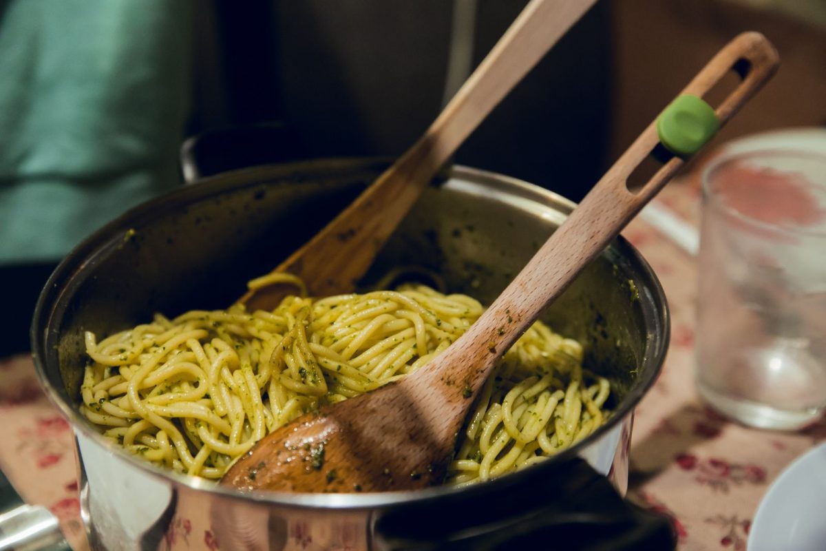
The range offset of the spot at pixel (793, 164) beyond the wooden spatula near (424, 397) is 0.121 metres.
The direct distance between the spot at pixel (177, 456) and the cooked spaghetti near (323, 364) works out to 0.069 metres.
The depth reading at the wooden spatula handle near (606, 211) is 0.407 metres.
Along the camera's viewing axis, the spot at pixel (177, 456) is 0.431 metres out.
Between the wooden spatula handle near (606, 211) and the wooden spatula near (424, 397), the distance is 0.097 metres.
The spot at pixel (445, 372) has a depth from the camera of 0.412 metres.
